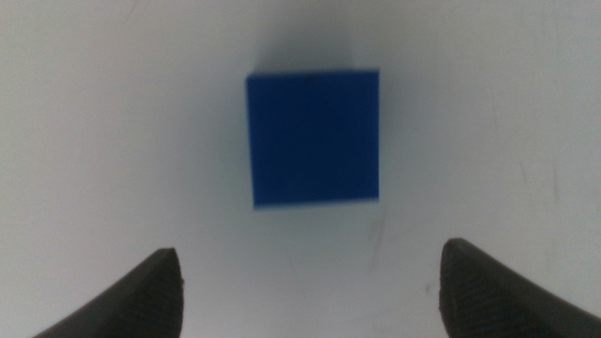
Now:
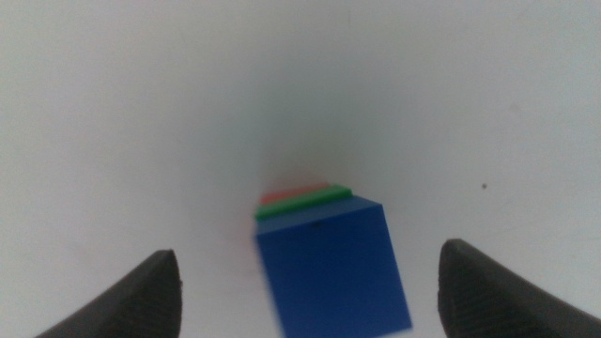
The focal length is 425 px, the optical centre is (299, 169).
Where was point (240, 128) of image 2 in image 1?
out of view
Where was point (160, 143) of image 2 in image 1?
out of view
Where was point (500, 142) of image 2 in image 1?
out of view
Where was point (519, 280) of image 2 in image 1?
on the gripper
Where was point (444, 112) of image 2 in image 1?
out of view
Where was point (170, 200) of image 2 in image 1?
out of view
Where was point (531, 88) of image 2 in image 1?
out of view
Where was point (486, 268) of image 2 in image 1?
on the gripper
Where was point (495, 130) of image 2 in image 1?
out of view
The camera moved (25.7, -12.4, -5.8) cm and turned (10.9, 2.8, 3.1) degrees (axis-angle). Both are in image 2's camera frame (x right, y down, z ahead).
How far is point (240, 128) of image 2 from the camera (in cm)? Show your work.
Same point in image 1: out of view, so can't triangulate
Estimated depth ≈ 29.1 cm
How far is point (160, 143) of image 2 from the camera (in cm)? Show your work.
Same point in image 1: out of view, so can't triangulate
Estimated depth ≈ 28.4 cm
